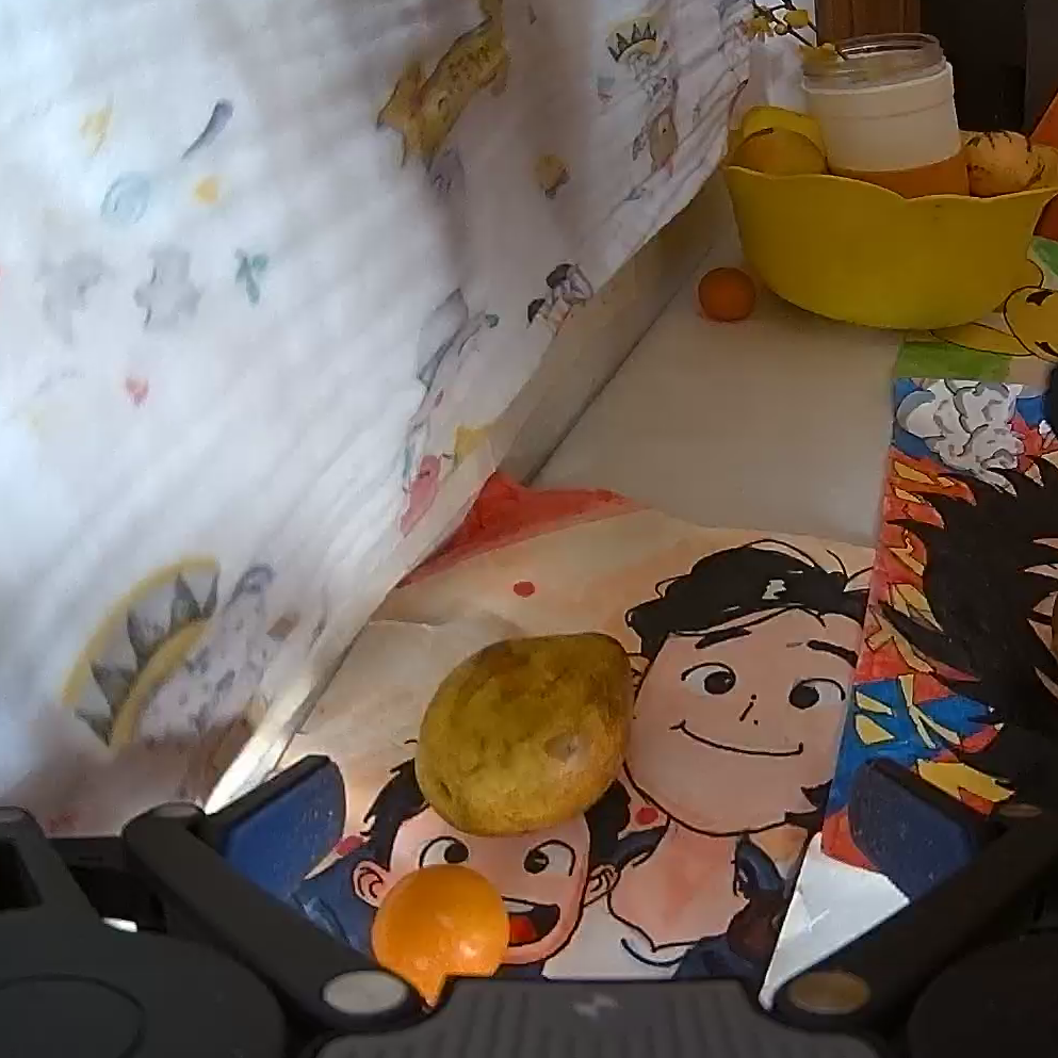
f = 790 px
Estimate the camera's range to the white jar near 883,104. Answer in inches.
Roughly 13.0 inches.

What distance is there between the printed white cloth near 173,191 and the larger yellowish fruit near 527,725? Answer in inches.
5.6 inches

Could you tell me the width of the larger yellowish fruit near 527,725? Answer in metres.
Approximately 0.055 metres.

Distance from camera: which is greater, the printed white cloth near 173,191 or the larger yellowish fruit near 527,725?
The larger yellowish fruit is more distant.

